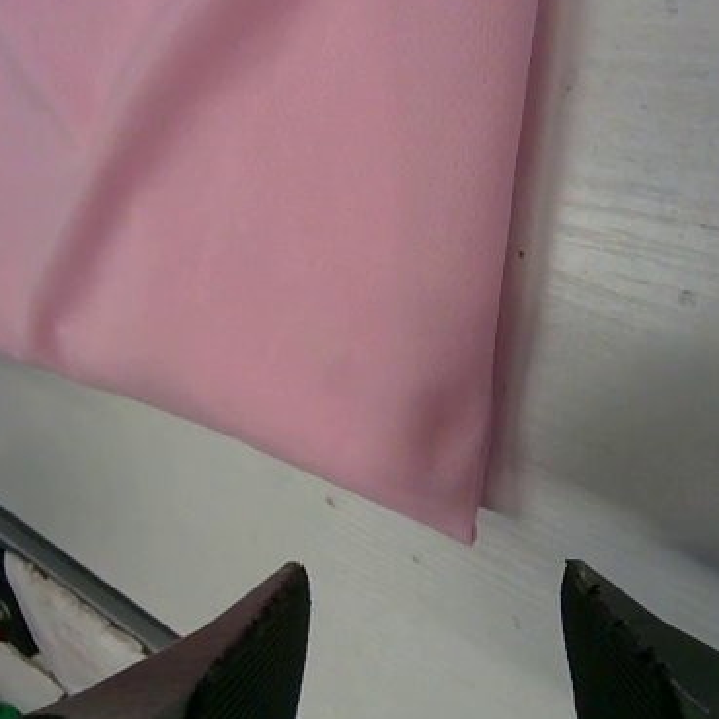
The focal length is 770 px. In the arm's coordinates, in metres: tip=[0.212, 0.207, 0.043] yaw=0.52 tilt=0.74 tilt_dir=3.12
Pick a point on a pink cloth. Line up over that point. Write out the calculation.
Pink cloth: at (223, 205)
Where the gripper would land: (535, 488)
Error right in the image ≈ -0.077 m
Error up in the image ≈ 0.055 m
Image right, in the arm's axes = (cos(yaw), sin(yaw)) = (cos(0.52), sin(0.52)) = (0.868, 0.497)
Image up, in the arm's axes = (-sin(yaw), cos(yaw)) = (-0.497, 0.868)
Move = error right * image right + error up * image up = -0.077 * (0.868, 0.497) + 0.055 * (-0.497, 0.868) = (-0.094, 0.009) m
Goal = tip + move = (0.212, 0.207) + (-0.094, 0.009) = (0.118, 0.216) m
Length of the move = sqrt((-0.094)^2 + 0.009^2) = 0.094 m
Already lined up (within 0.02 m)? 0.094 >= 0.02, so no
